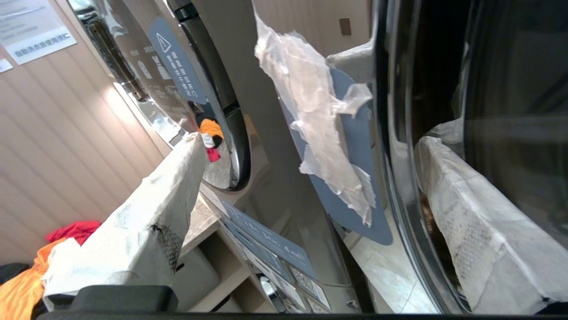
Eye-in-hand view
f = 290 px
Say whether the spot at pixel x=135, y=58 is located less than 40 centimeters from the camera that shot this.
no
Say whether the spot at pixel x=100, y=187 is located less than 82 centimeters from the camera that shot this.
no
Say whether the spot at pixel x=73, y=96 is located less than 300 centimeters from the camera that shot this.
yes
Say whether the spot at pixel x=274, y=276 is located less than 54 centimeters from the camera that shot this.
no
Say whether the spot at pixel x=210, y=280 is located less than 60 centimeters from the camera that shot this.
no
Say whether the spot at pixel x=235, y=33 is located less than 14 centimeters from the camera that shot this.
no
